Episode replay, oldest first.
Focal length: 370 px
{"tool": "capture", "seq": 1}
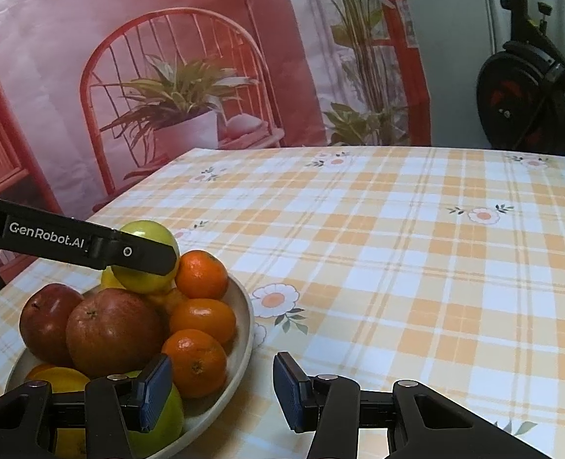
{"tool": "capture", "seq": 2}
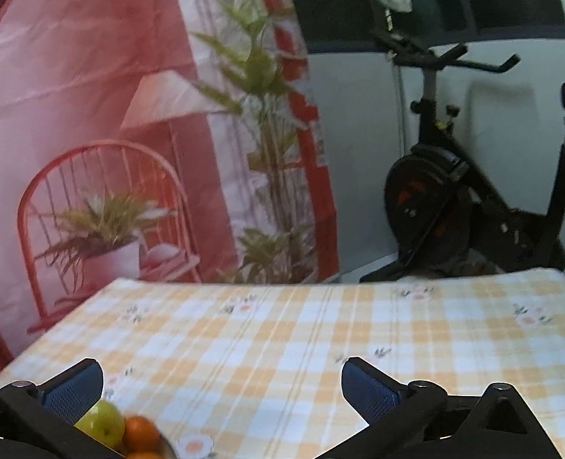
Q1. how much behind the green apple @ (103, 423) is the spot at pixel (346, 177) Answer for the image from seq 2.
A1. Roughly 1.358 metres.

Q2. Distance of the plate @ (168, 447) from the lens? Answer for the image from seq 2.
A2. Roughly 0.275 metres.

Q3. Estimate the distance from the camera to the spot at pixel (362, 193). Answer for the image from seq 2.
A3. Roughly 1.653 metres.

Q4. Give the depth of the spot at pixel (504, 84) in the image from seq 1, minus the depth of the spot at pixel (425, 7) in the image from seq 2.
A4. -0.364 metres.

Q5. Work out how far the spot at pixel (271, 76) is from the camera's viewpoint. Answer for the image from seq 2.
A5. Roughly 0.985 metres.

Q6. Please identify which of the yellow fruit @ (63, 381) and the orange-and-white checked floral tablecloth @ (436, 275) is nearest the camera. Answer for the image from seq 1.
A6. The yellow fruit.

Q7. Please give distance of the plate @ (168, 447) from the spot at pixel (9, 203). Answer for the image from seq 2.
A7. Roughly 0.626 metres.

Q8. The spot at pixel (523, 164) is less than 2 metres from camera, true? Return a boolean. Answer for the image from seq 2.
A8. True

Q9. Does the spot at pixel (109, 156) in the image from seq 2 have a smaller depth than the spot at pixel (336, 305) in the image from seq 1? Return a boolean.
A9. False

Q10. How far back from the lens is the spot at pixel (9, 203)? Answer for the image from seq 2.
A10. Roughly 0.604 metres.

